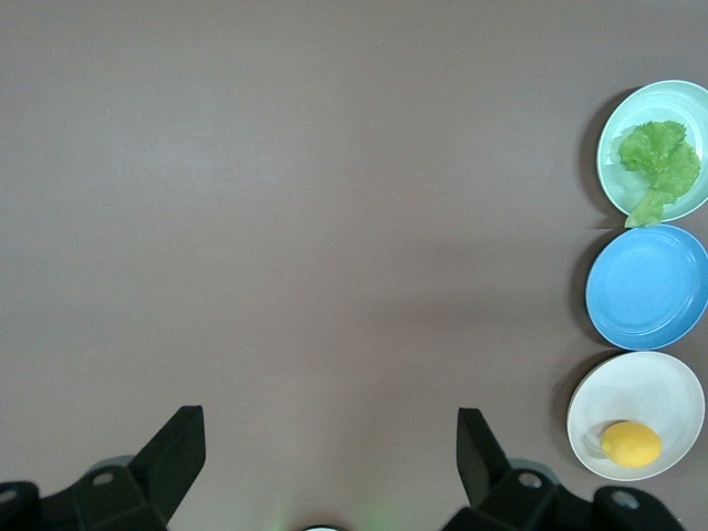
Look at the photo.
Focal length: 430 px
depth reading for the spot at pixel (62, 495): 10.6 cm
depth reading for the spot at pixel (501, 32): 59.7 cm
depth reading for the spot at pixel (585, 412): 69.9 cm
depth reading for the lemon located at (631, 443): 67.2 cm
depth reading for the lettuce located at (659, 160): 62.2 cm
